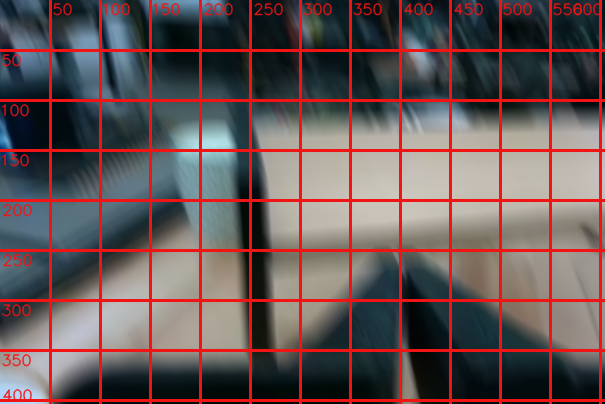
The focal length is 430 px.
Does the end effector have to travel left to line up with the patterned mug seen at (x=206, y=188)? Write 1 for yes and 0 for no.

1

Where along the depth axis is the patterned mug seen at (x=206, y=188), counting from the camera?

About 0.434 metres

